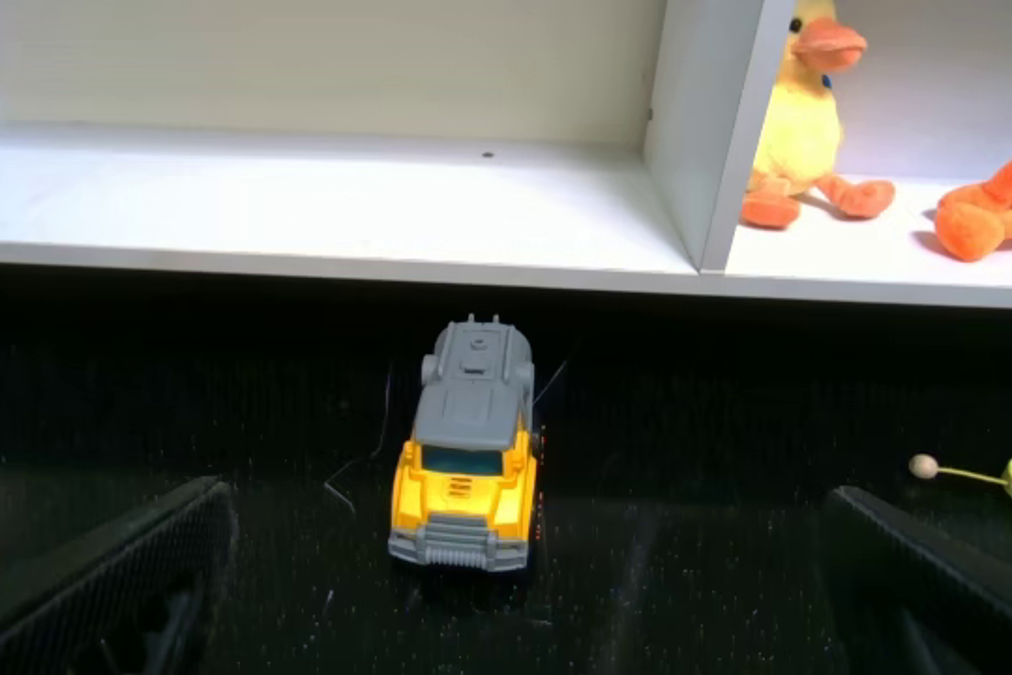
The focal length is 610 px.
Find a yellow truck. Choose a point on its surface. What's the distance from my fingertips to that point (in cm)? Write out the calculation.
Where the fingertips would meet: at (490, 564), depth ≈ 9.6 cm
Yellow truck: at (463, 450), depth ≈ 24.4 cm
Ahead = object depth − fingertip depth = 24.4 − 9.6 = 14.8 cm
Right of the fingertips ≈ -1.0 cm
Down from the fingertips ≈ 0.9 cm
Distance = √(ahead² + right² + down²) = √(14.8² + (-1.0)² + 0.9²) = 14.9 cm
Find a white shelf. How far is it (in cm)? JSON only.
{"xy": [278, 197], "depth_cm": 36.0}
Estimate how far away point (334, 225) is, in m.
0.331
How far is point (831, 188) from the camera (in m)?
0.359
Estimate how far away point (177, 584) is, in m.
0.088
